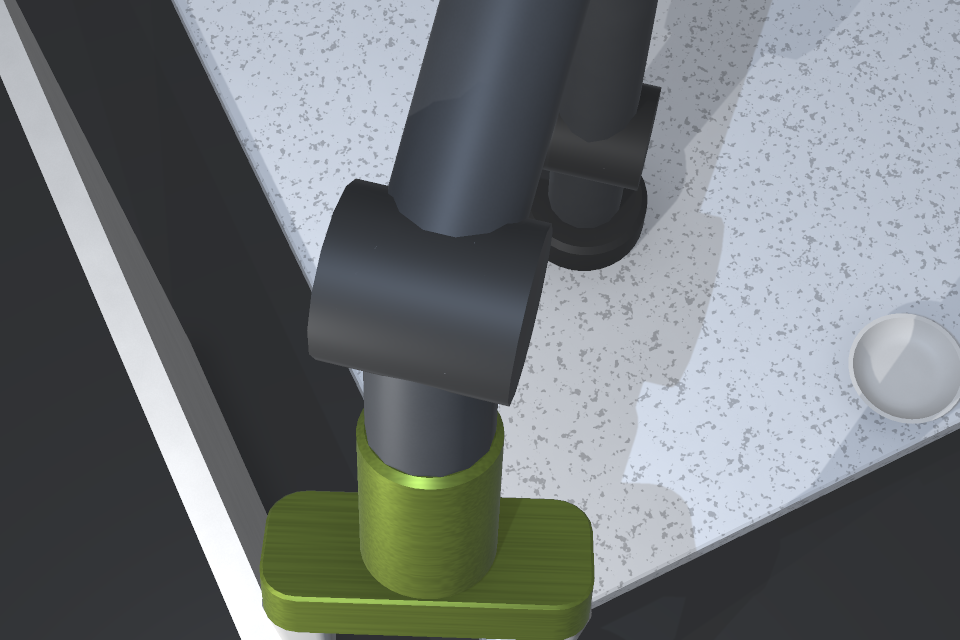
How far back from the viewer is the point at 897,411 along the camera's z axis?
1029 millimetres

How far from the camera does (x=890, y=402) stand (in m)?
1.035

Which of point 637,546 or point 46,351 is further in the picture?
point 46,351

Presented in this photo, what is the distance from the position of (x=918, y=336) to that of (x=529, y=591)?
1.664 ft

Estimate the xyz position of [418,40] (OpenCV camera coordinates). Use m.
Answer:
(-0.045, -0.202, 1.141)

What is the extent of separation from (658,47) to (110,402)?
101.5cm

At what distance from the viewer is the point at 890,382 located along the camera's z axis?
1040mm

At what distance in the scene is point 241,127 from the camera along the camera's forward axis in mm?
1116

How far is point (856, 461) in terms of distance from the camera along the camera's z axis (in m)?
1.025

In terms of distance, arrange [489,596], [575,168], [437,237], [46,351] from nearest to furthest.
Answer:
[437,237] → [489,596] → [575,168] → [46,351]

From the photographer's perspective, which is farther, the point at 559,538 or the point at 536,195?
the point at 536,195

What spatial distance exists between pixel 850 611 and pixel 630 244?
2.990ft

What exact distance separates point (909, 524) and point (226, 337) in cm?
85.3

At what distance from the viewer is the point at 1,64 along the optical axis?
977 millimetres

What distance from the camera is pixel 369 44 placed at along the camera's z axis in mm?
1140

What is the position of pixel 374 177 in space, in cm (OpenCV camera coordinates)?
(-7.4, -10.0, 110.1)

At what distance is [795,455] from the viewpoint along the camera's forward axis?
102.6cm

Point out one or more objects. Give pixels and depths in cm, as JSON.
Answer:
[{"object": "bowl", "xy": [906, 368], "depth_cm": 104.3}]
